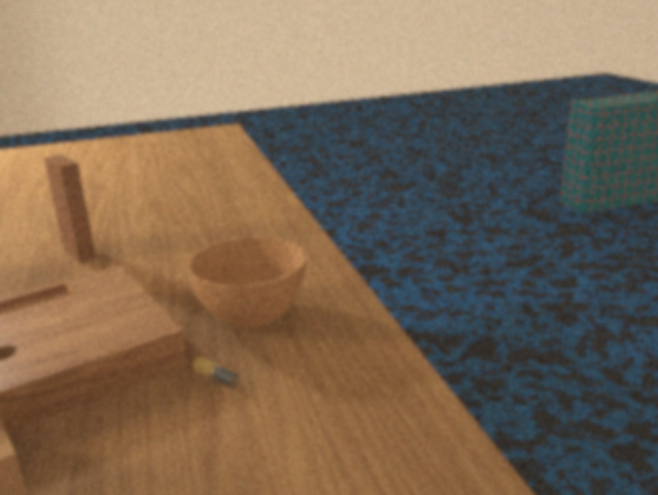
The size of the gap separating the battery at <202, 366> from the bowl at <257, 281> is 56 millimeters.
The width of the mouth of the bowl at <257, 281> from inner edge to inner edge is 124 millimeters.
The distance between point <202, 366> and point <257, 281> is 168 millimeters.
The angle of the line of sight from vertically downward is 67 degrees.
